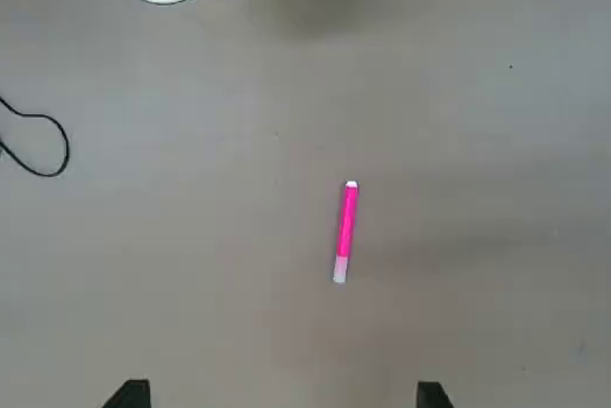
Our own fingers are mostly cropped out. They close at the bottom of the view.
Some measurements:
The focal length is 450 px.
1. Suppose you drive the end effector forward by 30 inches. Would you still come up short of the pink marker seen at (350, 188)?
nope
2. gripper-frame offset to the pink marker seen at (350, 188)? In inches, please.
Go 2.0 inches to the right, 2.6 inches up and 16.6 inches forward.
